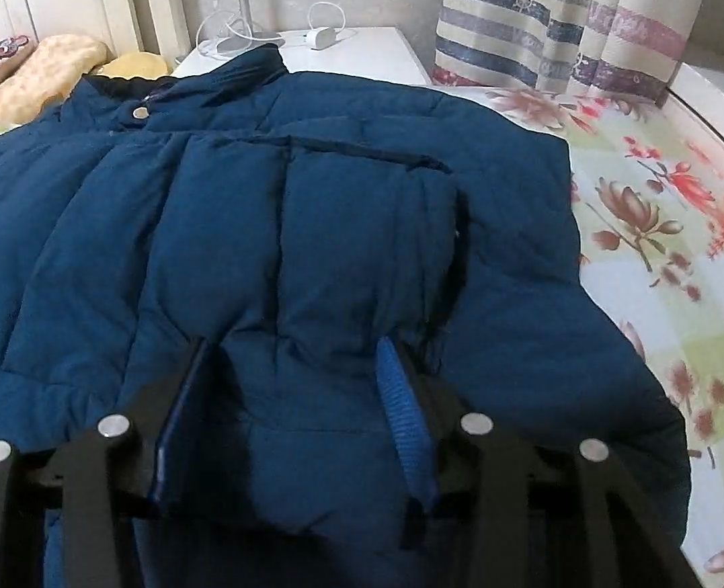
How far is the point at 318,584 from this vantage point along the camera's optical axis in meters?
0.087

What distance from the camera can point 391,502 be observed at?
98mm

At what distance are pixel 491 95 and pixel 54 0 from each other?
3.633 ft

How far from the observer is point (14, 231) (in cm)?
12.6

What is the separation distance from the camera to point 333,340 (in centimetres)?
12.2

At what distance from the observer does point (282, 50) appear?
0.763 meters

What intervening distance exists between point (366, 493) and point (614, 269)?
0.612 feet

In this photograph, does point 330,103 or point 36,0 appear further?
point 36,0

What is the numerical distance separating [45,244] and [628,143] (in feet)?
1.359

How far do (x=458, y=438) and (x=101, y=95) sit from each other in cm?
35.0

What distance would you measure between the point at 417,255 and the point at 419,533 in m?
0.084

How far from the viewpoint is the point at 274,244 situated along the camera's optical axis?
0.133 metres

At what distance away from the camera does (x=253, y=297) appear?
0.411ft

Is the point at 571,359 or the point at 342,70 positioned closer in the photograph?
the point at 571,359

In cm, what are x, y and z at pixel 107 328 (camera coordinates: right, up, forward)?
(-8.3, -1.3, 11.8)

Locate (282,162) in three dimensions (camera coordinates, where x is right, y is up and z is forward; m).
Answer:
(-0.031, 0.051, 0.154)

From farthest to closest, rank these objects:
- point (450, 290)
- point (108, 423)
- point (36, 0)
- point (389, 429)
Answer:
1. point (36, 0)
2. point (450, 290)
3. point (389, 429)
4. point (108, 423)

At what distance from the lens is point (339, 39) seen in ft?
2.650

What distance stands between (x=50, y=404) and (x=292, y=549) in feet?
0.278

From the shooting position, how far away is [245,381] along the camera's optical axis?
4.57 inches

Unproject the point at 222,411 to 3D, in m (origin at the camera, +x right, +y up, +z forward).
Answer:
(-0.038, -0.034, 0.110)

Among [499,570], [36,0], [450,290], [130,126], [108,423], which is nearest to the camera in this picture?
[499,570]

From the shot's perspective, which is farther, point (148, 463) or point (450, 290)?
point (450, 290)
